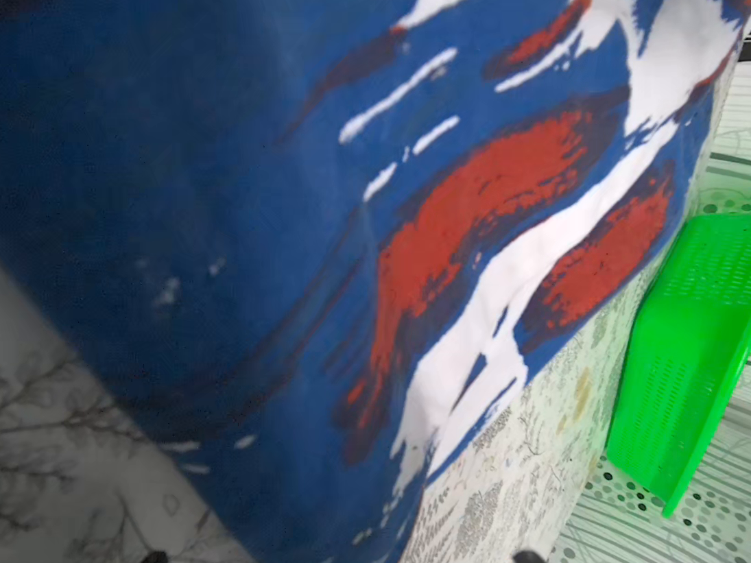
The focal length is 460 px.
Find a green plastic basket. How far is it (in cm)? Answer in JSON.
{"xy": [701, 311], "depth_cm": 46.5}
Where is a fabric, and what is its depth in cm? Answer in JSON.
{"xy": [313, 146], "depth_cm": 8.0}
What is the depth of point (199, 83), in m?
0.060
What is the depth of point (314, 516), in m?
0.098
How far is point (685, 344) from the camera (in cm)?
47.6
